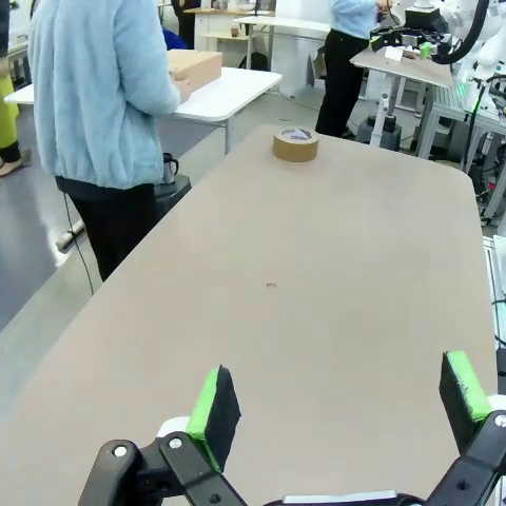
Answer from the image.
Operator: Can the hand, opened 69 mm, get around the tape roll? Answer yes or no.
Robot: no
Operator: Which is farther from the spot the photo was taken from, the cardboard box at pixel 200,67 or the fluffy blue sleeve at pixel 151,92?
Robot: My answer is the cardboard box.
